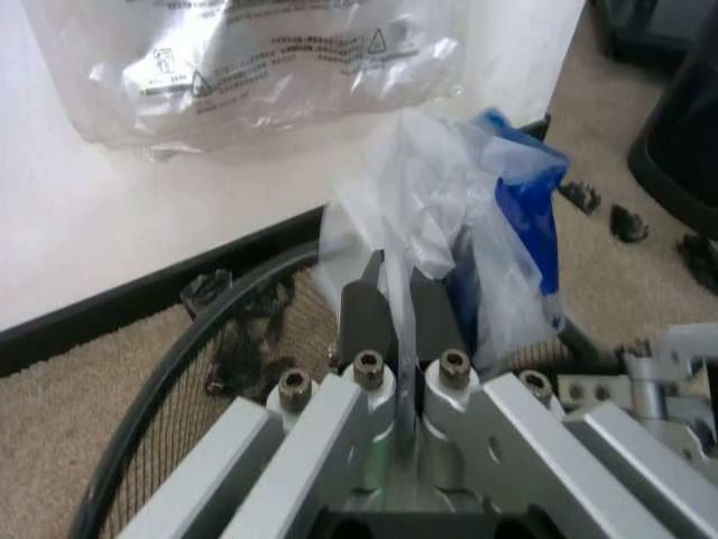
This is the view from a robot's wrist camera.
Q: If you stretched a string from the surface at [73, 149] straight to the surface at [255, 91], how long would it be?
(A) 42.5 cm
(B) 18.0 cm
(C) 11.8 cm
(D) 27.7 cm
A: B
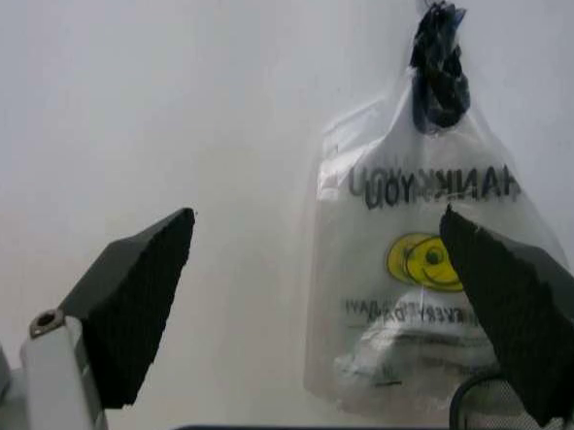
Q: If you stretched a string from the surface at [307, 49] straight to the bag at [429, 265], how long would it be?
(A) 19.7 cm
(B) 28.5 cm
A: B
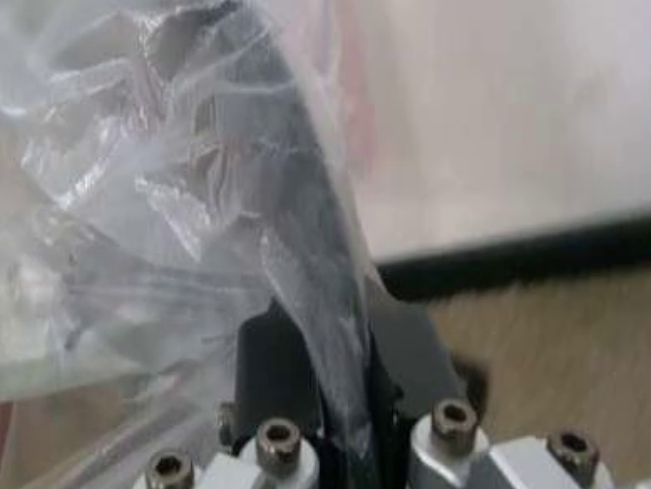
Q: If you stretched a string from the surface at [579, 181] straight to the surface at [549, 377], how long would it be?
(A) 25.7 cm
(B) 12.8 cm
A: B
